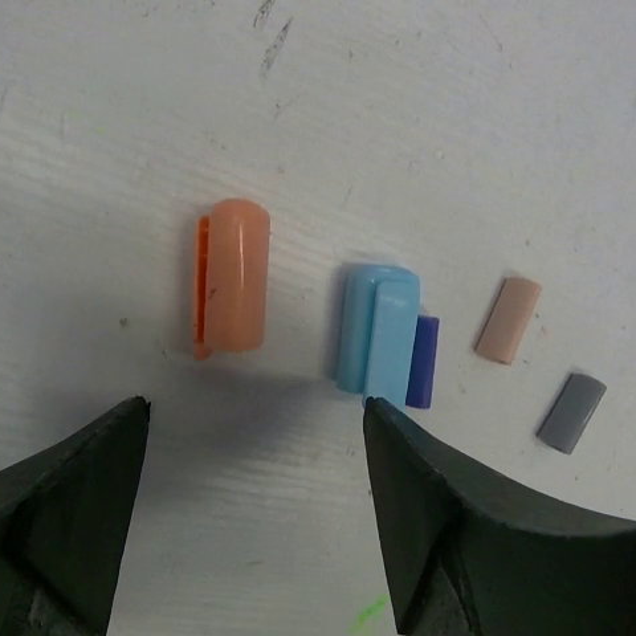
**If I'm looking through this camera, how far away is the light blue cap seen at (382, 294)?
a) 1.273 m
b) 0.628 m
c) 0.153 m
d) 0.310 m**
c)

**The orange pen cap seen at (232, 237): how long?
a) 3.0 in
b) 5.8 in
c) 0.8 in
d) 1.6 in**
d)

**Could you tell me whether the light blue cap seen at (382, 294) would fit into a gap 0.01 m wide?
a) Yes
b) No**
b)

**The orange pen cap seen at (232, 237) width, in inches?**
0.8 in

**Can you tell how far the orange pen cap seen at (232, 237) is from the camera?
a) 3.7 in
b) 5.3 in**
b)

